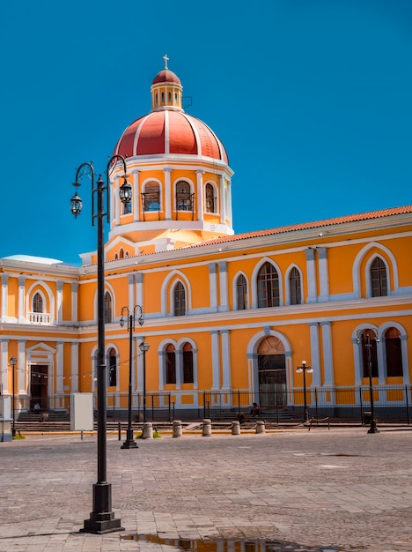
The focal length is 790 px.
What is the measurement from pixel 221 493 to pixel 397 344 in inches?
1038

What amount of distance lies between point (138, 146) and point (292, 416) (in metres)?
22.1

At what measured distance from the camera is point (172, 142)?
172ft

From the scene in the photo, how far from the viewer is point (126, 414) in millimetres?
46750

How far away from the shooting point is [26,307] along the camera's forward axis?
4906 centimetres

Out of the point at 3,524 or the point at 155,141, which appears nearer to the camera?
the point at 3,524

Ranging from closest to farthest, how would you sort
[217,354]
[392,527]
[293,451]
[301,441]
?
[392,527]
[293,451]
[301,441]
[217,354]

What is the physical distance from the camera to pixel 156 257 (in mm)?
47375

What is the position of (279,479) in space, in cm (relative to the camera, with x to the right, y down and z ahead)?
(141, 389, 1523)

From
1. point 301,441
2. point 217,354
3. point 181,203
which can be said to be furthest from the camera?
point 181,203

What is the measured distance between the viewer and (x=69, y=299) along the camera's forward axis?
52031 mm

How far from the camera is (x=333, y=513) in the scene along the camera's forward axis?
35.7ft

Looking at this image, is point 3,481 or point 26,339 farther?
point 26,339

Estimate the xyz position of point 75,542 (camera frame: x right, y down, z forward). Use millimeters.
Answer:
(-1517, 3090, 9211)

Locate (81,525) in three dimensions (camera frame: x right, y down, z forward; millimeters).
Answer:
(-1650, 3295, 10516)

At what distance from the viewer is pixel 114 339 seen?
49.4m

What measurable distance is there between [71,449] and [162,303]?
834 inches

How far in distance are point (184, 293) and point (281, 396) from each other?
869cm

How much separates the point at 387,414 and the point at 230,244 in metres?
12.8

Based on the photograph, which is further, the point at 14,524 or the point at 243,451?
the point at 243,451

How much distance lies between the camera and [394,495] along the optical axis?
40.9 ft

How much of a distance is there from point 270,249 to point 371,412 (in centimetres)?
1471

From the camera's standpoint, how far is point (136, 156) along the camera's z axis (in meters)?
52.1
